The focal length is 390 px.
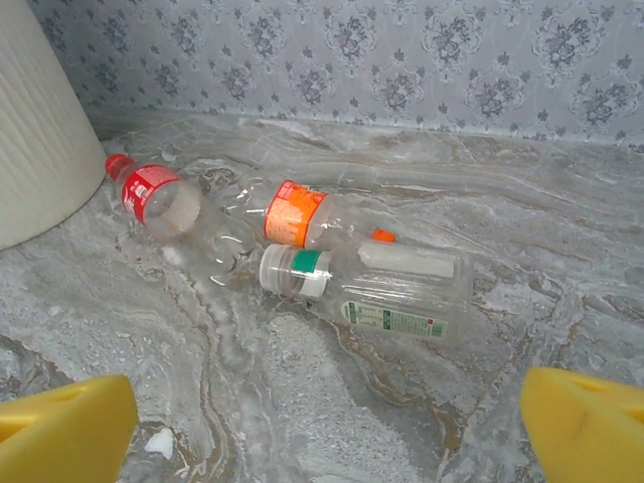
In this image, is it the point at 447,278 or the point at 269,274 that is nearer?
the point at 447,278

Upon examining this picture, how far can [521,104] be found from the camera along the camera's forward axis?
0.462 m

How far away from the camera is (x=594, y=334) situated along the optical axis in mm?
294

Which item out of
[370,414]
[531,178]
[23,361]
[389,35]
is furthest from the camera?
[389,35]

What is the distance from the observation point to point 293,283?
0.309 meters

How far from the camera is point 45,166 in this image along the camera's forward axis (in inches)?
16.02

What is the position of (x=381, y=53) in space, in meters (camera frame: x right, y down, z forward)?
(0.070, -0.226, 0.469)

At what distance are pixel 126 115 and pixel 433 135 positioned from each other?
18.25 inches

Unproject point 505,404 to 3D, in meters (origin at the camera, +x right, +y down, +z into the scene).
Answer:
(0.125, 0.111, 0.268)

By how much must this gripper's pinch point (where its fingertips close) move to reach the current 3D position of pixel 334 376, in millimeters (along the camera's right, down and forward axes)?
(7, 65, 200)

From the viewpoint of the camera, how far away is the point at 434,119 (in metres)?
0.510

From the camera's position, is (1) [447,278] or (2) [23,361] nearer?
(1) [447,278]

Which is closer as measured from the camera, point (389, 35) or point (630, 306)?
point (630, 306)

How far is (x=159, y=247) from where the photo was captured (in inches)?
15.84

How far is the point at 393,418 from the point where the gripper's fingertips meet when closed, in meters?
0.202

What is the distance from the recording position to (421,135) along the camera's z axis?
19.16 inches

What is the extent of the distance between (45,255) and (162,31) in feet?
1.094

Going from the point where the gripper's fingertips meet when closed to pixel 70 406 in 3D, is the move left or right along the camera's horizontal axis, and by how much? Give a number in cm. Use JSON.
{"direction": "left", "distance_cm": 4.9}

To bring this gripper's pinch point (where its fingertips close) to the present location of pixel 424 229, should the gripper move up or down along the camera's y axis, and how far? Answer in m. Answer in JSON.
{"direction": "up", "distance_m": 0.047}

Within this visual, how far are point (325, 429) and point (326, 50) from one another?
426 mm

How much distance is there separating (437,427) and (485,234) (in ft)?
0.610

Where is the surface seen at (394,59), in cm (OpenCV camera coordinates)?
(8.6, -21.9, 46.9)

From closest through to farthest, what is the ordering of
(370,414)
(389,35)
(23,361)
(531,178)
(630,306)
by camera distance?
(370,414) → (630,306) → (23,361) → (531,178) → (389,35)

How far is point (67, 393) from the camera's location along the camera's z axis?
0.081 metres

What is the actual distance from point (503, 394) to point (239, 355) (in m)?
0.197

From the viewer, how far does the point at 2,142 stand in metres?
0.364

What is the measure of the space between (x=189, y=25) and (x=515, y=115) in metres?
0.433
